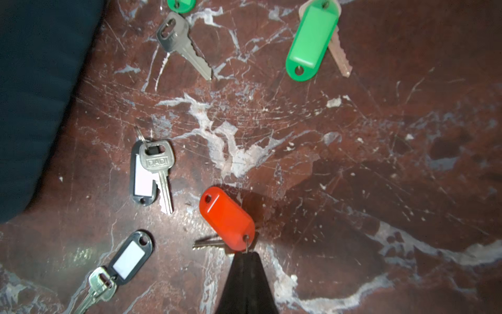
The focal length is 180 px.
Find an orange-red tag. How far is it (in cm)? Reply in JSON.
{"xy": [227, 217], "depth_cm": 11.7}
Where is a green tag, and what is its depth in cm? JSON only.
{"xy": [312, 40], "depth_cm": 11.5}
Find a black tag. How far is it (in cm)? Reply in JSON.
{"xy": [142, 176], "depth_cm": 13.7}
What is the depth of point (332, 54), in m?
0.117
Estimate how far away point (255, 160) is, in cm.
12.8
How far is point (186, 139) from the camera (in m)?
0.134
